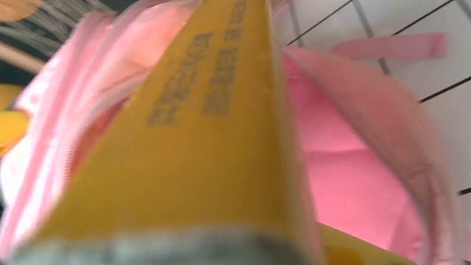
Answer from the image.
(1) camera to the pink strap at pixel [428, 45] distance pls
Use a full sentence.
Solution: Along the camera's viewing axis, the pink strap at pixel [428, 45] is 37 cm out.
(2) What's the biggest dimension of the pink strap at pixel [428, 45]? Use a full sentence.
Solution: The longest side of the pink strap at pixel [428, 45] is approximately 14 cm.
